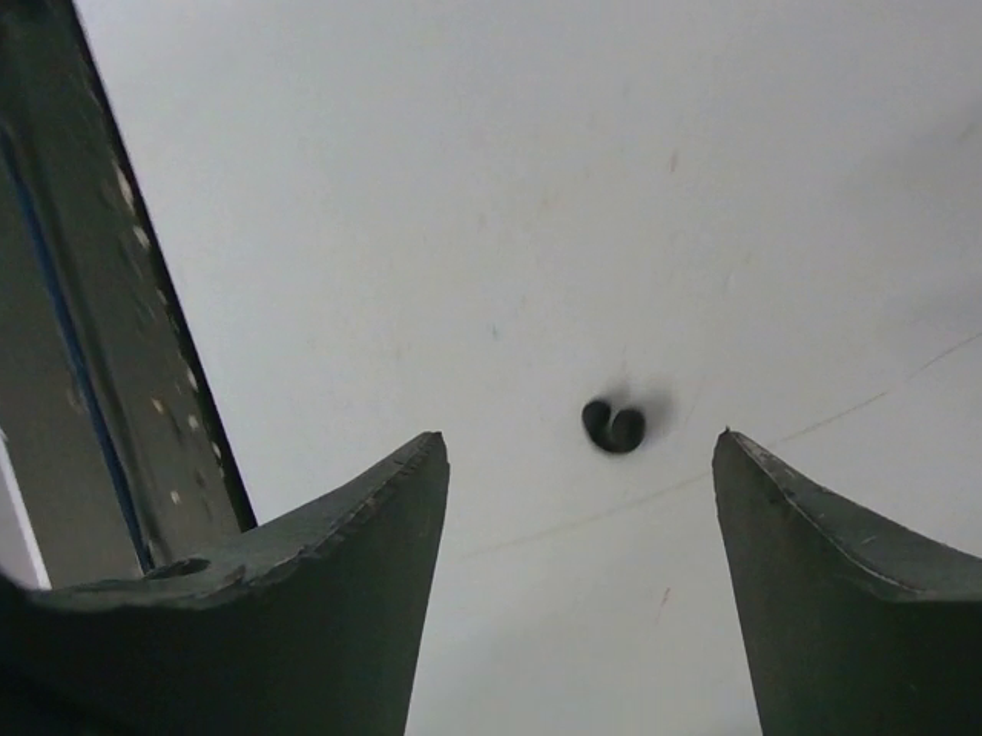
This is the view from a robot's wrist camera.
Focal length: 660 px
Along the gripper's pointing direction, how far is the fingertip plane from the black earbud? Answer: 2.6 inches
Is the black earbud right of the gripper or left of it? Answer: Right
